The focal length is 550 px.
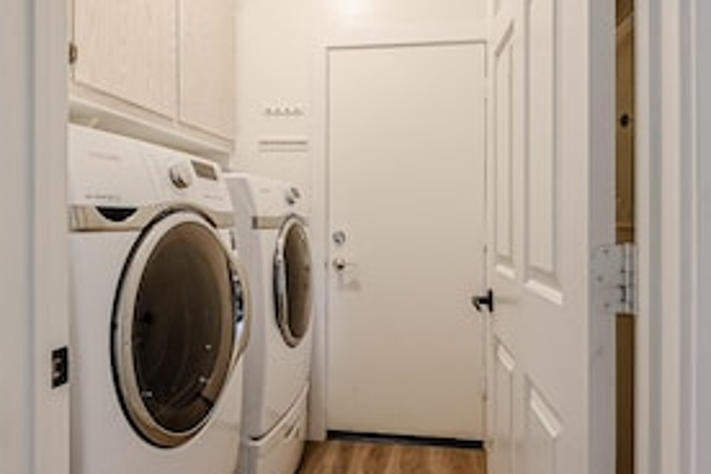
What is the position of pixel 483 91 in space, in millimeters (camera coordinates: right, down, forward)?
(587, -660, 2447)

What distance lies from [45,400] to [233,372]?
68 cm

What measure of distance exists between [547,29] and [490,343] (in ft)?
2.77

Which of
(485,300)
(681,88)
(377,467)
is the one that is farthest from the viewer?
(377,467)

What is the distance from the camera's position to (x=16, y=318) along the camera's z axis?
70cm

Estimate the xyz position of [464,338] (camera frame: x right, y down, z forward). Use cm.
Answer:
(51, 47, 249)

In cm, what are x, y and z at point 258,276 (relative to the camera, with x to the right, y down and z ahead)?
(-31, 13, 182)

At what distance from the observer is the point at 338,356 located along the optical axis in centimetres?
258

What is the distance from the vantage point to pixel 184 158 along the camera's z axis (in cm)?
125

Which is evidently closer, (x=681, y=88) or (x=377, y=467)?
(x=681, y=88)

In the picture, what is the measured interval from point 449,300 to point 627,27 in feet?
5.62

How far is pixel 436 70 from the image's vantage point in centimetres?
248

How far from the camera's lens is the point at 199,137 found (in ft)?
7.42

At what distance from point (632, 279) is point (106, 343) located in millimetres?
814

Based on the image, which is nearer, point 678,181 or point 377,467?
point 678,181

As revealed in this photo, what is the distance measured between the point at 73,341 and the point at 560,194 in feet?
2.61

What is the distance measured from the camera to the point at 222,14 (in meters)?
2.40

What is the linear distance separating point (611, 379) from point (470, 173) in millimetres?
1878

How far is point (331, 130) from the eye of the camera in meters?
2.57

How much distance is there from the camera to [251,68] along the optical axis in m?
2.64

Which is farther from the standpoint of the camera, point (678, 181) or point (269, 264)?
point (269, 264)

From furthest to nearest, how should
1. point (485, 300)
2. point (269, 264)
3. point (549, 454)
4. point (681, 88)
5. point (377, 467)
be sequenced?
point (377, 467) > point (269, 264) > point (485, 300) > point (549, 454) > point (681, 88)

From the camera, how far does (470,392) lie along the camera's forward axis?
2474 mm
